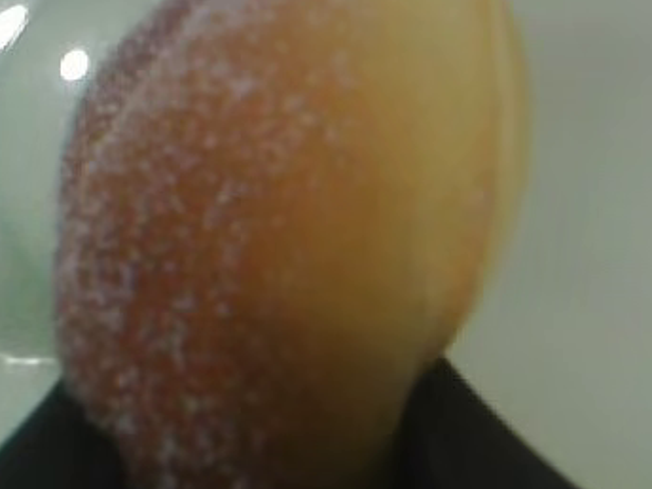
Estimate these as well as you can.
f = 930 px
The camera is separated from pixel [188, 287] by 9 cm.
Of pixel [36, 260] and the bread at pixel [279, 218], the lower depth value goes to the bread at pixel [279, 218].
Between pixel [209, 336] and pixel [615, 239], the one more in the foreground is pixel [209, 336].
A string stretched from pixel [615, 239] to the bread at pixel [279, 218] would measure 12 cm.
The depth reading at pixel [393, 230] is 9 cm.
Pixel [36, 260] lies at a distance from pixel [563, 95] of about 12 cm.
